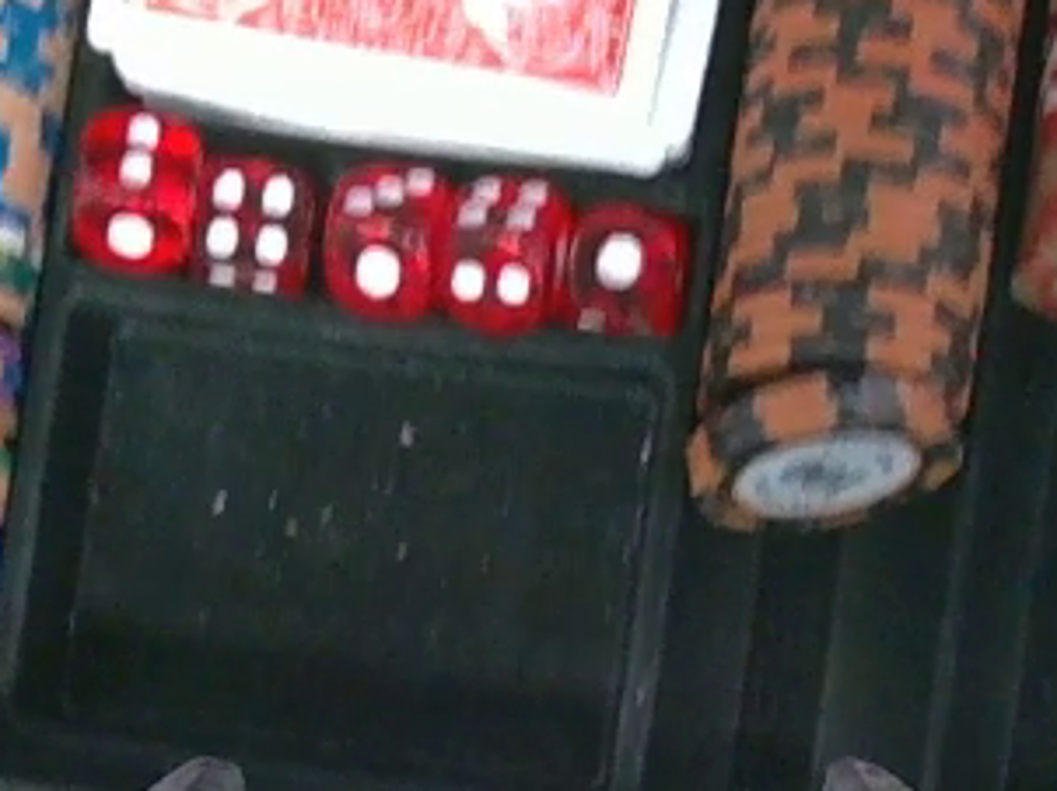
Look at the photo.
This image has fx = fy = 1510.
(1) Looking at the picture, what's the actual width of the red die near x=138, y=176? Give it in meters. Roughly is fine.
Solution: 0.02 meters.
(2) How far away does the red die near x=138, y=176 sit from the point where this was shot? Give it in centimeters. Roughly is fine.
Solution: 23 centimeters.
